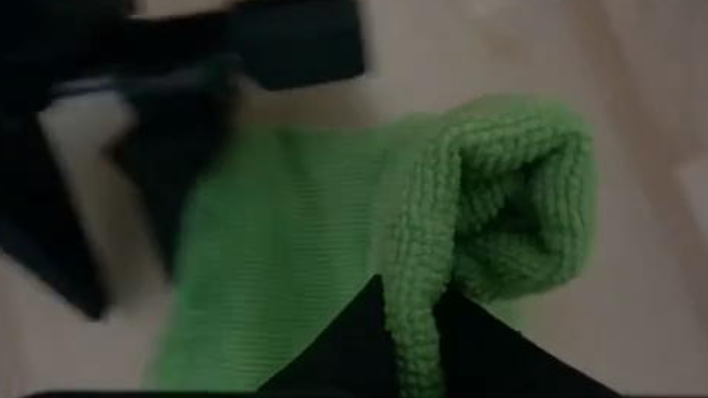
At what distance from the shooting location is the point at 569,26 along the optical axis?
0.183m

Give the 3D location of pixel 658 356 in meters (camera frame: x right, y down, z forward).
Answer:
(0.107, 0.056, 0.165)

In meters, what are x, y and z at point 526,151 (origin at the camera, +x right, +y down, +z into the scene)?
(0.037, -0.010, 0.104)

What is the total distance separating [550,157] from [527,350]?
0.174 feet

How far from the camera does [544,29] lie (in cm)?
18.4

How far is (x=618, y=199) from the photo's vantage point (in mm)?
174

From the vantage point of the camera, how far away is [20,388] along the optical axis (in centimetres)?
18.0

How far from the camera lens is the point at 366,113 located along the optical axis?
18.5 cm

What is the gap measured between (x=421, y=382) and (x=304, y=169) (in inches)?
4.37

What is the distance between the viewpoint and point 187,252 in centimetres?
17.3

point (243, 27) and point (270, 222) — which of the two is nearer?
point (243, 27)

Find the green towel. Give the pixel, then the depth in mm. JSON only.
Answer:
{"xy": [488, 214], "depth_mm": 113}

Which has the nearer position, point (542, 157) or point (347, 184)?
point (542, 157)

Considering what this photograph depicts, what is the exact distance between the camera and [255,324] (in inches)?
6.57

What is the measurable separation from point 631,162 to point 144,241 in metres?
0.183

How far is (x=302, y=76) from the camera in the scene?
121mm

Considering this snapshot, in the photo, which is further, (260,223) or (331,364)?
(260,223)
